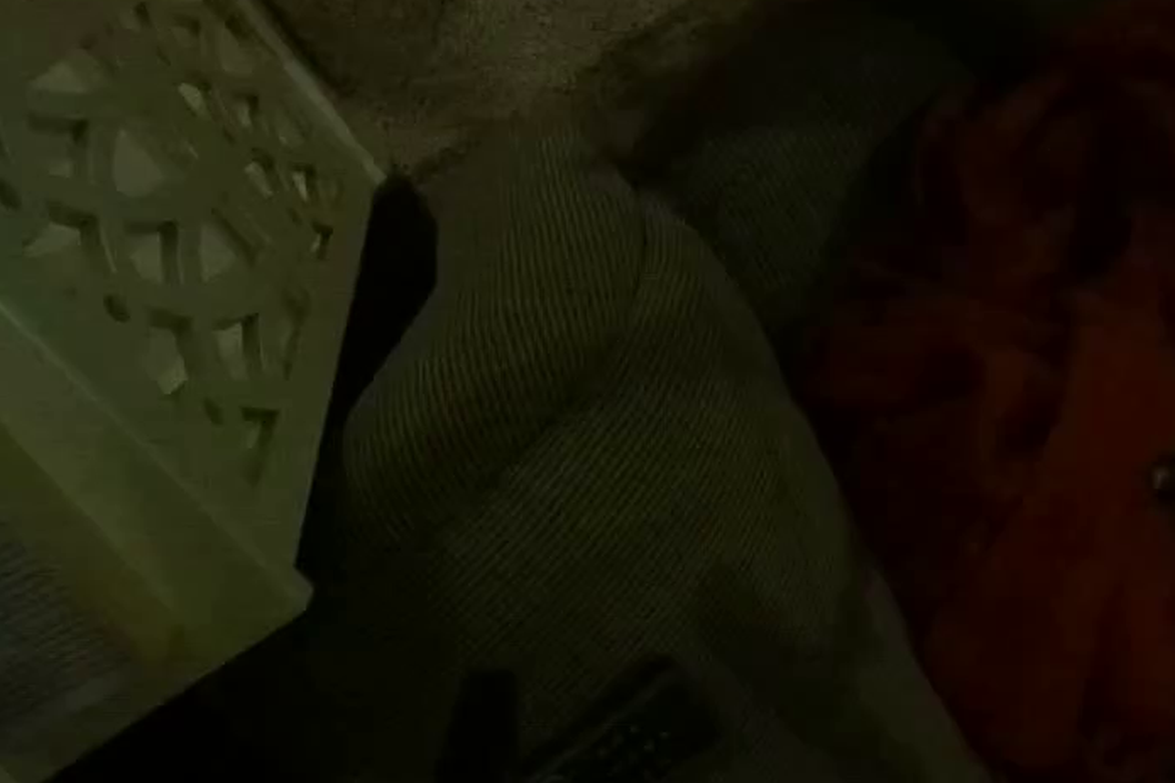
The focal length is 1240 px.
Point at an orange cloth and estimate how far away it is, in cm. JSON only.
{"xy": [1049, 325], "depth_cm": 75.1}
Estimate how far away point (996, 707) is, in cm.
80.8
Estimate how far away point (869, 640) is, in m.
0.76
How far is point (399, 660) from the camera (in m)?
0.62
